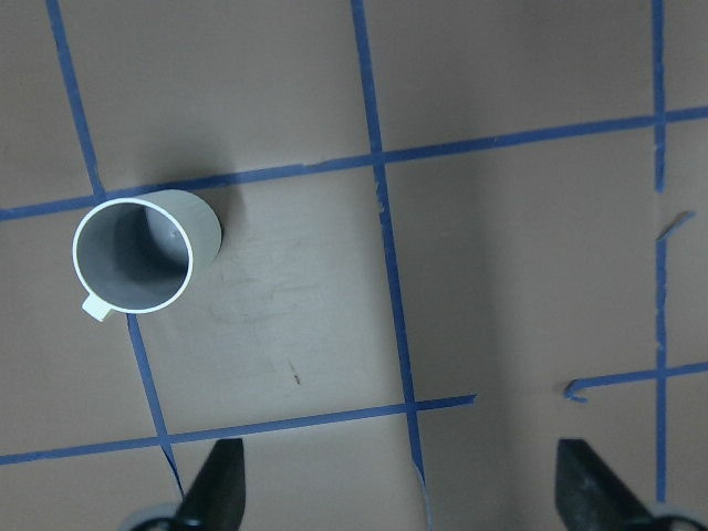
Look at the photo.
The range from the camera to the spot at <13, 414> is 49.1 cm.
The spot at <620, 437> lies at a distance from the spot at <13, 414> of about 58.9 cm.
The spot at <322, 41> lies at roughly 41.4 cm from the camera.
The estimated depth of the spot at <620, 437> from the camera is 50.4 cm.
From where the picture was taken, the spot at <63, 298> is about 46.4 cm away.
